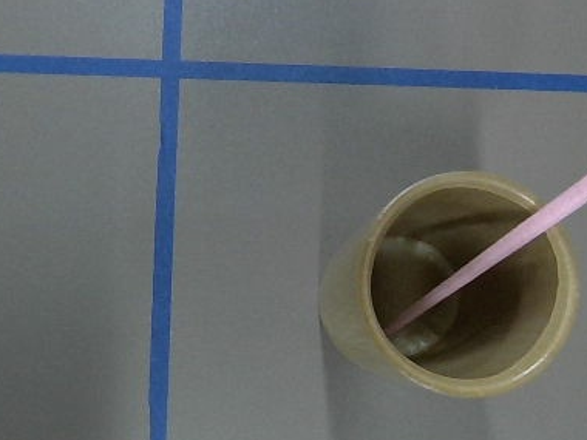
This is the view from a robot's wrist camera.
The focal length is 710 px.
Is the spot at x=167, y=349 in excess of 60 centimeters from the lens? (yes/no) No.
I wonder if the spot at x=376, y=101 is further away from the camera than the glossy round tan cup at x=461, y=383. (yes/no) Yes.
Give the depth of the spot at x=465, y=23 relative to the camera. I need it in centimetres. 40.5 centimeters.
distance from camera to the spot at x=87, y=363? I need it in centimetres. 36.3 centimeters.
